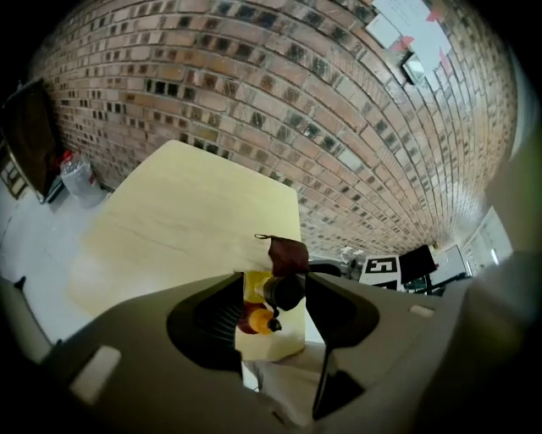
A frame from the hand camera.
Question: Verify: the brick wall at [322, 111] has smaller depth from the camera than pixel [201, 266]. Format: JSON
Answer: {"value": false}

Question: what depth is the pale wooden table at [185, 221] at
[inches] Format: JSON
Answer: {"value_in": 11.6}

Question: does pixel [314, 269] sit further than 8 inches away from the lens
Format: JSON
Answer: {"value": true}

